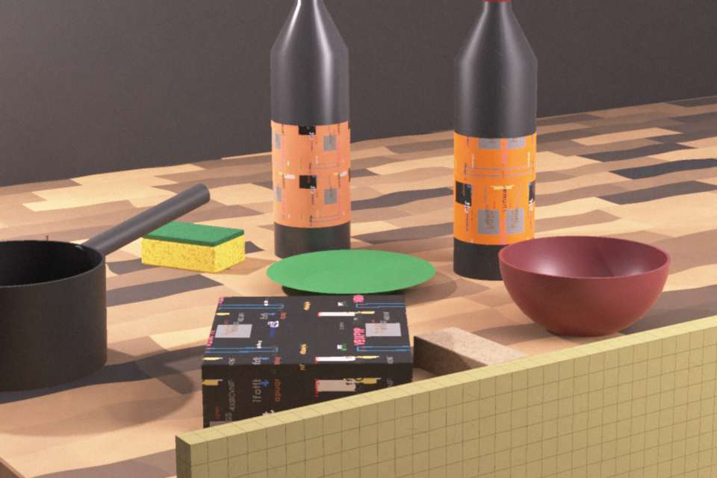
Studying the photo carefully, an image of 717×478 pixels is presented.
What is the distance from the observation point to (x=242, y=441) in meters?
1.00

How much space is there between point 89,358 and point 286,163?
444 millimetres

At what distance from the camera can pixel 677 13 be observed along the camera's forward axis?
2911 millimetres

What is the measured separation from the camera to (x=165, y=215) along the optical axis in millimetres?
1648

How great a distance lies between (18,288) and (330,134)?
0.52 m

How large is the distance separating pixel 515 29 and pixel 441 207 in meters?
0.43

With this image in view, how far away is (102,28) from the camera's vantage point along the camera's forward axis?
2.33 meters

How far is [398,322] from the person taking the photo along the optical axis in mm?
1452

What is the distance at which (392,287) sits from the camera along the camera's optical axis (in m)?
1.74

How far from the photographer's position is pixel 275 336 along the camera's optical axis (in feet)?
4.64

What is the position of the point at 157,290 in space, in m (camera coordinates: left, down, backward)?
(0.212, 0.055, -1.772)

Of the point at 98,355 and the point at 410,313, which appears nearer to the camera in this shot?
the point at 98,355

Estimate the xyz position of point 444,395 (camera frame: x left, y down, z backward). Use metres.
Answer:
(-0.055, 0.101, -1.080)

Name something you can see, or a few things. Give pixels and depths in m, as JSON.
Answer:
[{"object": "bottle", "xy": [493, 142], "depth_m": 1.764}, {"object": "box", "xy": [301, 352], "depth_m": 1.370}]

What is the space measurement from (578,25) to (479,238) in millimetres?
1090

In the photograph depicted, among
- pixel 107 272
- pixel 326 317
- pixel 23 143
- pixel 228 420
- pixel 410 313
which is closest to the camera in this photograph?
pixel 228 420

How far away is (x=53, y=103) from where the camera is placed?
2313 mm

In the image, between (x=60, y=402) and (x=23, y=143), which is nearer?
(x=60, y=402)
